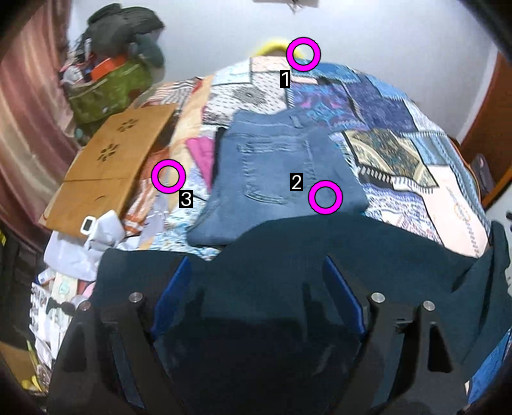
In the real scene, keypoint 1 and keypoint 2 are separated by 54 inches, point to point.
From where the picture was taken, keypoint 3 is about 15 inches away.
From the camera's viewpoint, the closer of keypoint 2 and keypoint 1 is keypoint 2.
